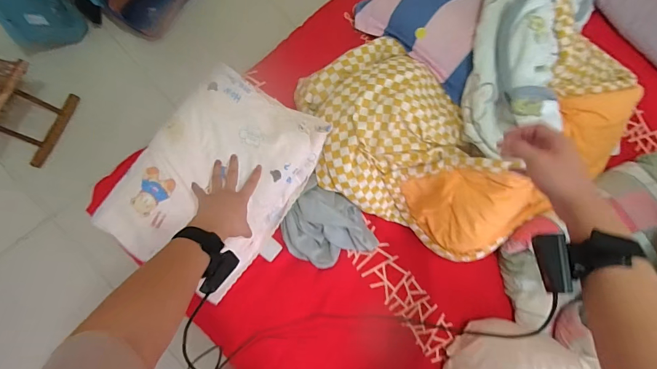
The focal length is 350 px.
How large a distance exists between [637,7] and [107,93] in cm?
193.4

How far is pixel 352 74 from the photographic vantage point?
0.900m

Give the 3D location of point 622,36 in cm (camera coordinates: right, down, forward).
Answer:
(97.6, -49.1, 115.7)

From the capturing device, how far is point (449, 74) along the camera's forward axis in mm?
936

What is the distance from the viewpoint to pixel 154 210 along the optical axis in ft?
2.535

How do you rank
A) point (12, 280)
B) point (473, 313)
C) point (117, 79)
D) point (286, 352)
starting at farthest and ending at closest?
point (117, 79)
point (12, 280)
point (473, 313)
point (286, 352)

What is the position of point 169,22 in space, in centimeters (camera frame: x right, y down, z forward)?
(-69.5, -70.9, 152.4)

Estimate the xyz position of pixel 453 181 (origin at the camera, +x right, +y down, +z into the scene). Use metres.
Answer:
(0.316, -0.007, 0.883)

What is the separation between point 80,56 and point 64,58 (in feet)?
0.192

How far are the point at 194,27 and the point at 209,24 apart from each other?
0.272 feet

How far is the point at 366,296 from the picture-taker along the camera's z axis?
0.947 m

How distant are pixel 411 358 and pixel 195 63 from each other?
1.528 m

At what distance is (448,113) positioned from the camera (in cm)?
90.2

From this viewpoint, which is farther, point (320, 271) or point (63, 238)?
point (63, 238)

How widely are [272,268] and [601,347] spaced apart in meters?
0.678

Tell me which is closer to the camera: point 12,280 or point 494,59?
point 494,59

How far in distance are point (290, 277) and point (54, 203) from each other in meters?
1.080

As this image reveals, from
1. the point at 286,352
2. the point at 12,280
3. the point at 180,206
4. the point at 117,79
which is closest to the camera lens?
the point at 180,206

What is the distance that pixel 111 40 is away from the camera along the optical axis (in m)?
1.439

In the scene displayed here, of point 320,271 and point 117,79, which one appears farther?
point 117,79

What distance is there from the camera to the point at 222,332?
2.723 feet

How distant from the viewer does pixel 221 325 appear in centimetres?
83.3

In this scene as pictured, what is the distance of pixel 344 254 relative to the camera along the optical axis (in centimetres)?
94.3
